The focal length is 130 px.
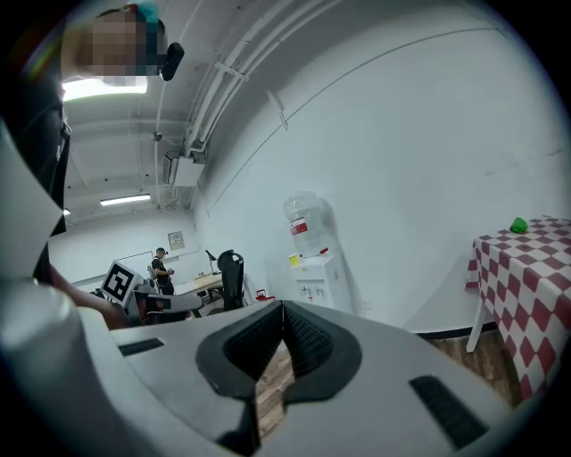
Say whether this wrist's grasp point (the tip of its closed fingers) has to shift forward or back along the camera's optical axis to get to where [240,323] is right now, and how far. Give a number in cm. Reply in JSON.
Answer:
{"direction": "back", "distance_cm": 3.5}

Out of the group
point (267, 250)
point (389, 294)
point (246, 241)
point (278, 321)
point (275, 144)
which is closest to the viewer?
point (278, 321)

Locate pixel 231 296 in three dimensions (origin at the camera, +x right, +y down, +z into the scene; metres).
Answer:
(-0.473, 0.546, 1.053)

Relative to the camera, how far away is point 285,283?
1.484m

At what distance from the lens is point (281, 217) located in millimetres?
1357

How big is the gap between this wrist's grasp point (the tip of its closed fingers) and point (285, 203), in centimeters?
92.6

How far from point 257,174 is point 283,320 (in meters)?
1.630

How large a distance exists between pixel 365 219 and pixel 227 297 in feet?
3.978

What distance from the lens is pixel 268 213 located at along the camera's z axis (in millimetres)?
1472

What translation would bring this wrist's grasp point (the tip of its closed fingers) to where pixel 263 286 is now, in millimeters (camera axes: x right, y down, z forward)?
(-313, 698, 1695)

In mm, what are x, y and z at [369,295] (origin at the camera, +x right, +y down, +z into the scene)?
(631, 474, 876)

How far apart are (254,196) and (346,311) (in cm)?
151.4

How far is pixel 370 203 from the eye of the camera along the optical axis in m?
0.799

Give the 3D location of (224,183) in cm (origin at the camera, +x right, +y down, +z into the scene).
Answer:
(-105.3, -84.6, 209.4)

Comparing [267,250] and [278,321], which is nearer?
[278,321]

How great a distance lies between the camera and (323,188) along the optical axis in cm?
100.8

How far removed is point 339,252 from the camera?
100.6 centimetres

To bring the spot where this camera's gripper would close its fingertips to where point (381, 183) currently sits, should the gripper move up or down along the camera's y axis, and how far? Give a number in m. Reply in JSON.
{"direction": "up", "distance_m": 0.371}

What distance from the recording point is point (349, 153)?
0.820 m

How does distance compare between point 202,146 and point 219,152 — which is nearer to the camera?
point 202,146

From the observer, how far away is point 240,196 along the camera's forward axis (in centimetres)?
182.2

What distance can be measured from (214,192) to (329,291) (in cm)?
262.5

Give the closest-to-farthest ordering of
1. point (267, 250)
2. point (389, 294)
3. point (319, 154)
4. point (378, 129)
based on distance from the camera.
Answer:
point (378, 129)
point (389, 294)
point (319, 154)
point (267, 250)

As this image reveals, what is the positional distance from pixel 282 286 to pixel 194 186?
11.240 feet

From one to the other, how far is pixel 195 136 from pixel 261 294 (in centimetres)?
226.8

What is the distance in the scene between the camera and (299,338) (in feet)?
0.263

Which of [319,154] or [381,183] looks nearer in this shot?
[381,183]
